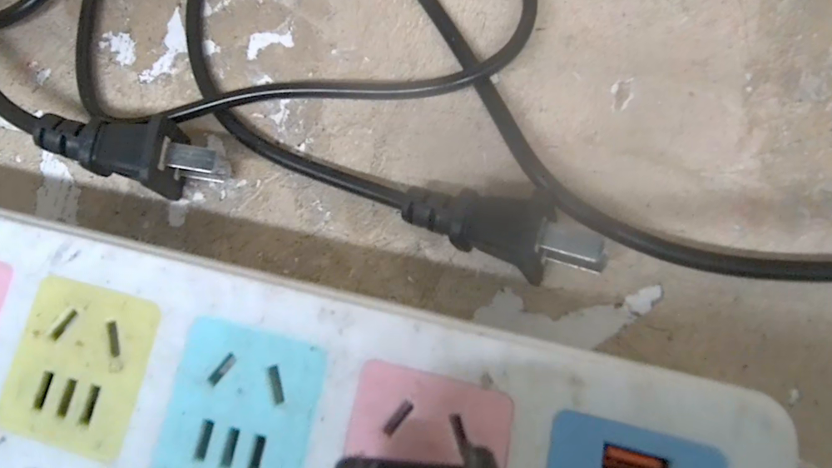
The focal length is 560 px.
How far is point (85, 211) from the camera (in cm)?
17.7
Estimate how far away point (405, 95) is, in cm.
16.5
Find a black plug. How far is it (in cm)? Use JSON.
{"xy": [149, 152], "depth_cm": 14.9}
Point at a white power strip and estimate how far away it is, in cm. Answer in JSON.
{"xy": [61, 415], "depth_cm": 12.3}
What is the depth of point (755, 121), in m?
0.16
